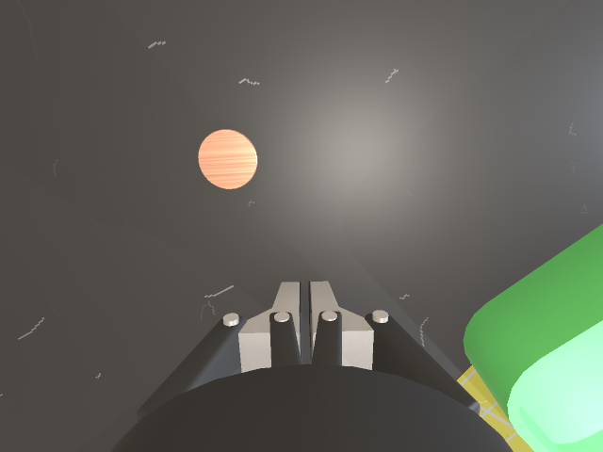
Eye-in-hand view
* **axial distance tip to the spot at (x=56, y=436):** 5 millimetres
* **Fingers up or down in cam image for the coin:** up
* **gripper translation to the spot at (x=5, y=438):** left by 141 millimetres, then down by 75 millimetres, then forward by 6 millimetres
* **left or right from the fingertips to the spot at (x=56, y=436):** left
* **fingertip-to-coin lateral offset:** left by 26 millimetres
